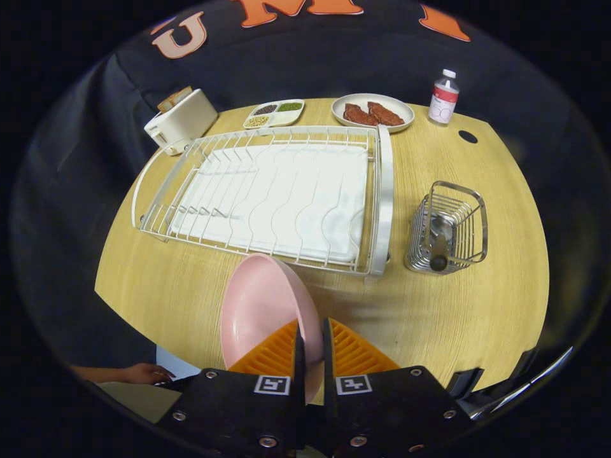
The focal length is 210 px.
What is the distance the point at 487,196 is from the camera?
0.266m

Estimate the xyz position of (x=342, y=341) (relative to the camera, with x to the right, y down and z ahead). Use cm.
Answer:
(2.2, 7.6, 10.5)

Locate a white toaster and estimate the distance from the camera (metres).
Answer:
(181,119), 0.383 metres

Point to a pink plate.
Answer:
(261,312)

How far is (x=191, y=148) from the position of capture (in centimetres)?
34.2

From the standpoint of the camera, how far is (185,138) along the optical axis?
1.400 ft

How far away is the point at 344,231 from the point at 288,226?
0.259 ft

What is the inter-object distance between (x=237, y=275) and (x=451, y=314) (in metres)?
0.277

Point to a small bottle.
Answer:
(444, 97)

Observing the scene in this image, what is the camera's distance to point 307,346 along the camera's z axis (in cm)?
10.3

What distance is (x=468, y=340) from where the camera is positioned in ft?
0.577

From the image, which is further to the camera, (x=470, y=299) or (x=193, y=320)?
(x=193, y=320)

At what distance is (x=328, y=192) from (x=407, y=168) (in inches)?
6.06

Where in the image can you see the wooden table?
(459, 319)

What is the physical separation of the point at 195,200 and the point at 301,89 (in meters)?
0.524

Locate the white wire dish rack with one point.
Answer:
(275, 196)

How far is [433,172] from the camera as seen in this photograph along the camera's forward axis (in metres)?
0.308

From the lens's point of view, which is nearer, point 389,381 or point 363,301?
point 389,381

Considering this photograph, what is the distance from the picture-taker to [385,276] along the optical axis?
0.805 feet

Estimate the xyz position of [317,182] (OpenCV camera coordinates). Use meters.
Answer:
(0.019, -0.084, 0.324)

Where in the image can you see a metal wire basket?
(450, 227)

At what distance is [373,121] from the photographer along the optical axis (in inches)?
14.89
